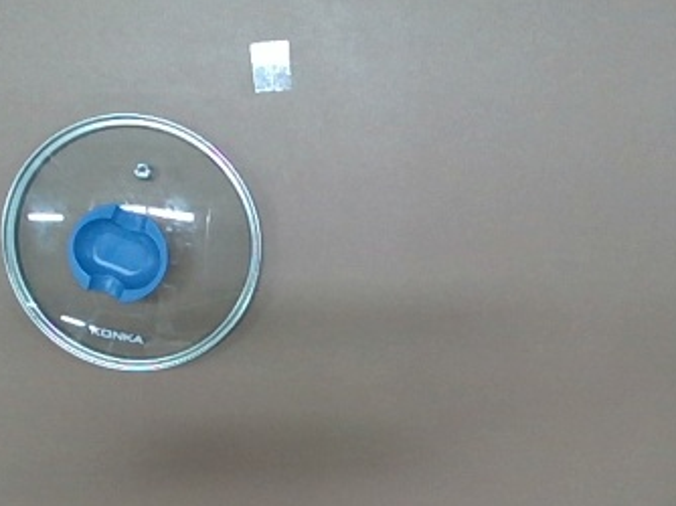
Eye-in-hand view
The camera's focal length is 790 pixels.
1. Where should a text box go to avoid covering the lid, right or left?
right
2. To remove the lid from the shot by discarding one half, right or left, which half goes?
left
